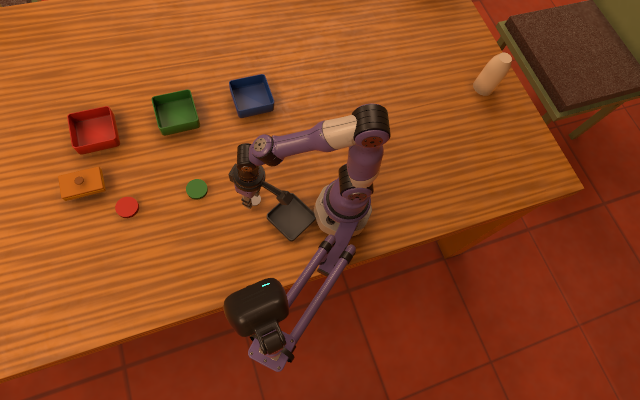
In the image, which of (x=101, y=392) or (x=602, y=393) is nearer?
(x=101, y=392)

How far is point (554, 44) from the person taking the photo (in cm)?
185.8

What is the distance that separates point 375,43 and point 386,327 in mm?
1160

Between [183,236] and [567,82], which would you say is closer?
[183,236]

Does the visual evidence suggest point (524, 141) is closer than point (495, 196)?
No

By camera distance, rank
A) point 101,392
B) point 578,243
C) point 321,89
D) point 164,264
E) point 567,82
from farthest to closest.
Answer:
point 578,243
point 567,82
point 101,392
point 321,89
point 164,264

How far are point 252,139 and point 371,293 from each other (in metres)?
0.98

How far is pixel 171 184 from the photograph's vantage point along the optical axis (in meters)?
1.13

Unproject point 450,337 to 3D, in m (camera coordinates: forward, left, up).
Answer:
(1.833, -0.571, -0.602)

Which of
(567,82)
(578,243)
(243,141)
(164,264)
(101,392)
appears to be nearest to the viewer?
(164,264)

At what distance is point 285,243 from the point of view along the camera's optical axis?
43.41 inches

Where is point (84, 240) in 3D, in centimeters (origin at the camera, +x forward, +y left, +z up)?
(104.7, 58.9, -10.1)

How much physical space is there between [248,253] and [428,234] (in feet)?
1.62

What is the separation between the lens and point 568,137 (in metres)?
2.31

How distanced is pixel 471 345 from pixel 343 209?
120.4 cm

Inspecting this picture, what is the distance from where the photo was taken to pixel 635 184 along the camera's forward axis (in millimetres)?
2246

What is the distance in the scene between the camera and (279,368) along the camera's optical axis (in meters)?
0.67

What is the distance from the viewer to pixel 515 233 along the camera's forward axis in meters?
2.06

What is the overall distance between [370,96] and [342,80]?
10.3 cm

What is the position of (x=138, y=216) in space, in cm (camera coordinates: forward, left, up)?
(108.5, 47.1, -4.3)

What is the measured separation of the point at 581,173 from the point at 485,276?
0.84 meters

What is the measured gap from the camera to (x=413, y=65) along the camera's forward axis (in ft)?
4.51

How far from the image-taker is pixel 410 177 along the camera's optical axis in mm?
1218
